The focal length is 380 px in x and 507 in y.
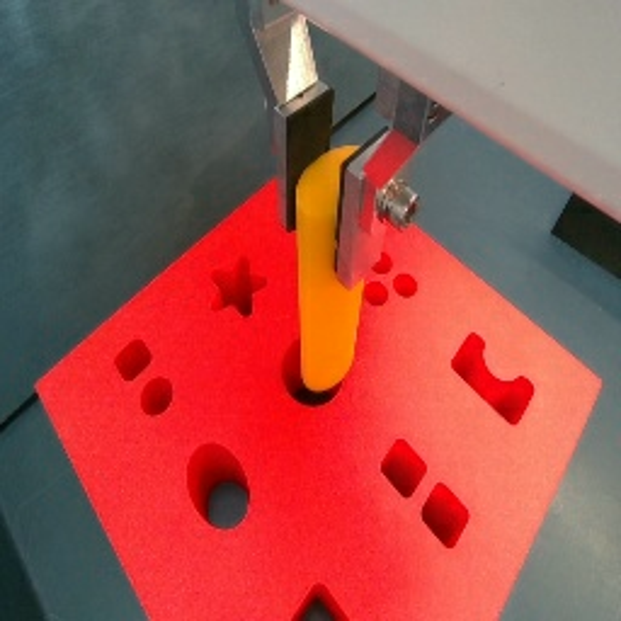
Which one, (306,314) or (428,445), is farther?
(428,445)

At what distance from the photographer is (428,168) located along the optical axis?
0.371m

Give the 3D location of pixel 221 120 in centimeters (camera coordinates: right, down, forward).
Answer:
(-7.0, -12.5, 32.7)

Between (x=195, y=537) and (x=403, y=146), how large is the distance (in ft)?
0.519

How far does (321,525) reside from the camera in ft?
0.595

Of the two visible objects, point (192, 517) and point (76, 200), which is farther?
point (76, 200)

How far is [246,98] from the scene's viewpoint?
0.338 m

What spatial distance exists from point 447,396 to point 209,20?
0.956 ft

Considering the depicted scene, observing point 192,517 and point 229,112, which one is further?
point 229,112

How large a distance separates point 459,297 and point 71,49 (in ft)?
0.969

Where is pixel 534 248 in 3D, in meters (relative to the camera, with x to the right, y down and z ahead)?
(0.199, -0.042, 0.323)

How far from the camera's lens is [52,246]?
0.267 metres

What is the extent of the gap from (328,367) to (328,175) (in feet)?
0.258

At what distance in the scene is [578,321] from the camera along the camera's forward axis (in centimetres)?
29.0

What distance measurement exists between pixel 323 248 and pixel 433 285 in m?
0.128

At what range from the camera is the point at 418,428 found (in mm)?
202

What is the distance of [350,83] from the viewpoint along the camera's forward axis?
39.8 centimetres

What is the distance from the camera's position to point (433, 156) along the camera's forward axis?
1.244ft

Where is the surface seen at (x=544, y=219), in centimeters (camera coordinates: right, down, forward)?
(21.7, -6.3, 33.9)

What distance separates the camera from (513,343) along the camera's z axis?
224 millimetres

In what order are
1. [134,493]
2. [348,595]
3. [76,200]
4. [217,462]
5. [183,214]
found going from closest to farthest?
1. [348,595]
2. [134,493]
3. [217,462]
4. [76,200]
5. [183,214]

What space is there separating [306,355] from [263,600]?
85 millimetres

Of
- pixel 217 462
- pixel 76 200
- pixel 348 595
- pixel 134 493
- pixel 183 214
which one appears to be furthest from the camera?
pixel 183 214
